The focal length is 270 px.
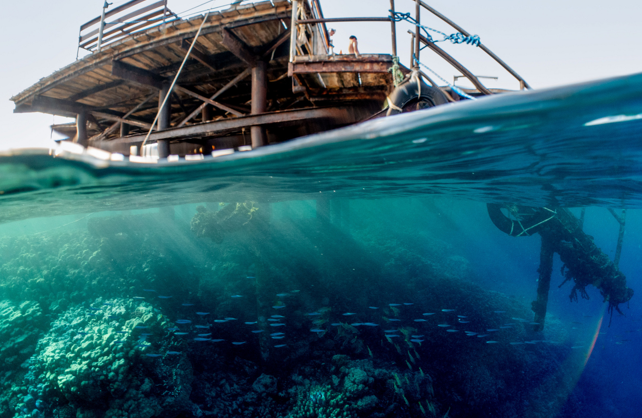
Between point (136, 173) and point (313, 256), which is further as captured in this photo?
point (313, 256)

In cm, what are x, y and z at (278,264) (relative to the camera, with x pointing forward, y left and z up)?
(1493, 233, -307)

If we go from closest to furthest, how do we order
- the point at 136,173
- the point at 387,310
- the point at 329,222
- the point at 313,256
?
the point at 136,173
the point at 387,310
the point at 313,256
the point at 329,222

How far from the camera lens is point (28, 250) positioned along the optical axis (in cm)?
1648

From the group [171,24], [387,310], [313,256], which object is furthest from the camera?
[313,256]

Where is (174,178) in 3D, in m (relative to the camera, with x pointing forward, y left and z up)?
(5.17, 2.77, 0.57)

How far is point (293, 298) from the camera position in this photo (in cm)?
1187

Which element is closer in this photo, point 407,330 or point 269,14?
point 269,14

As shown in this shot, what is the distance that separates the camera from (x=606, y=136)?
3.50m

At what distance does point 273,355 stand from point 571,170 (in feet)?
32.2

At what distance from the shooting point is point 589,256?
443 inches

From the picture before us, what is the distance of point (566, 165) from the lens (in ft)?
16.9

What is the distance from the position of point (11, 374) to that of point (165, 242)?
9103 millimetres

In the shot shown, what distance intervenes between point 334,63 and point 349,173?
86.6 inches

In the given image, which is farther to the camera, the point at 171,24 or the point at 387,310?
the point at 387,310

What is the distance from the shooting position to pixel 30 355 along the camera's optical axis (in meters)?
9.45

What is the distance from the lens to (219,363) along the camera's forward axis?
30.2 ft

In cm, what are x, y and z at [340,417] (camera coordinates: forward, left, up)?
(731, -52, -562)

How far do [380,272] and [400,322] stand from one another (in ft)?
13.7

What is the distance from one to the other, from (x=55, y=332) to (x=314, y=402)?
9.87 m

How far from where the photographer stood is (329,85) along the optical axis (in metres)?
5.15

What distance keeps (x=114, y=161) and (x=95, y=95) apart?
23.3 feet

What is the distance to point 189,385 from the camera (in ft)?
26.5
